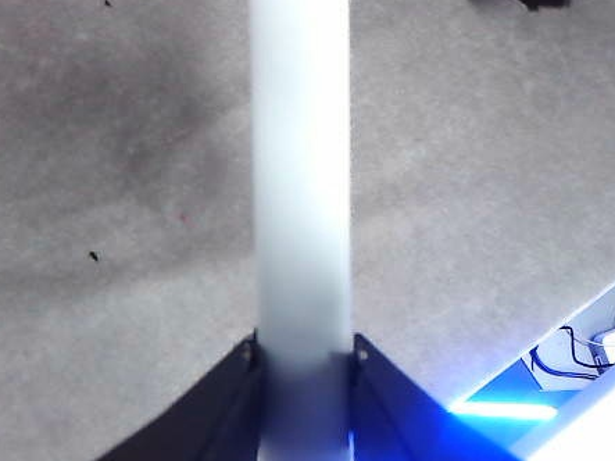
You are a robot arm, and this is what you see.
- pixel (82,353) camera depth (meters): 0.271
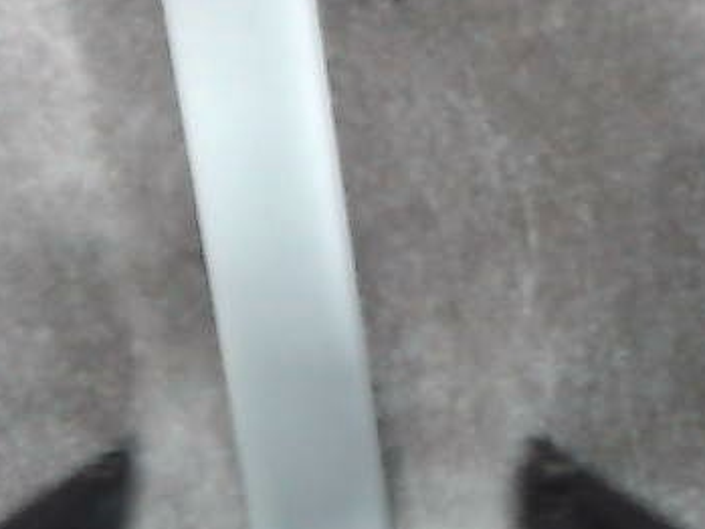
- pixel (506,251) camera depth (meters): 0.136
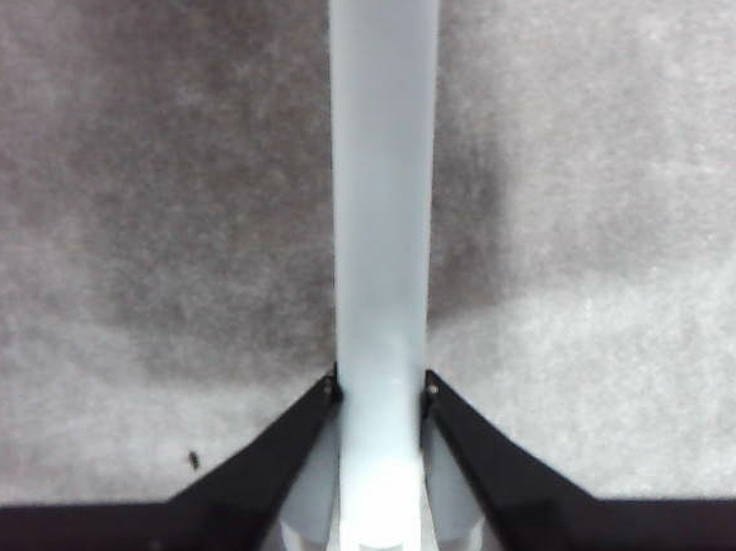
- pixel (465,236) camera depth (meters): 0.146
